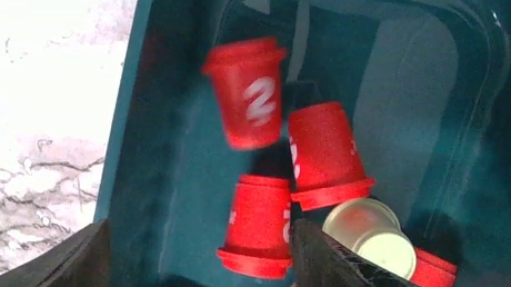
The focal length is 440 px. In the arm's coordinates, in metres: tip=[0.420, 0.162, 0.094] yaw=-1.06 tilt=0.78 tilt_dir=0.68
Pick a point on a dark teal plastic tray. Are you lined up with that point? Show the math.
Dark teal plastic tray: at (416, 18)
Spot straight below the gripper: (221, 201)
Error right in the picture ≈ 0.089 m
Error up in the picture ≈ 0.085 m
Picture right, in the arm's axes = (cos(yaw), sin(yaw)) = (cos(-1.06), sin(-1.06)) = (0.489, -0.872)
Picture up, in the arm's axes = (-sin(yaw), cos(yaw)) = (0.872, 0.489)
Move = error right * picture right + error up * picture up = 0.089 * (0.489, -0.872) + 0.085 * (0.872, 0.489) = (0.118, -0.036) m
Goal = tip + move = (0.420, 0.162) + (0.118, -0.036) = (0.538, 0.126) m
Length of the move = sqrt(0.118^2 + (-0.036)^2) = 0.123 m
Lined up (within 0.02 m)? 0.123 >= 0.02, so no
